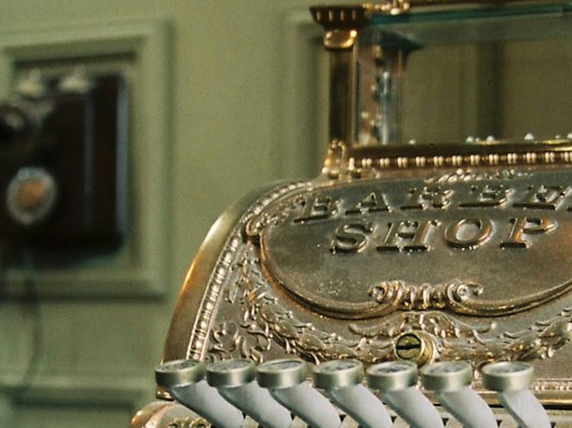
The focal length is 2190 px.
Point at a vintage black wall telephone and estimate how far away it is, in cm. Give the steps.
Position in the image: (54, 163)
Opposite edges: (30, 244), (82, 69)
Size in the image = sqrt((82 - 30)**2 + (244 - 69)**2) = 183 px
True size ~ 21.8 cm
Depth = focal length * true size / size in the image = 2190 * 21.8 / 183 = 260.9 cm
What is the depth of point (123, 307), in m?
2.627
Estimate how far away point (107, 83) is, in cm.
260.3
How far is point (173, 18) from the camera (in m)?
2.592
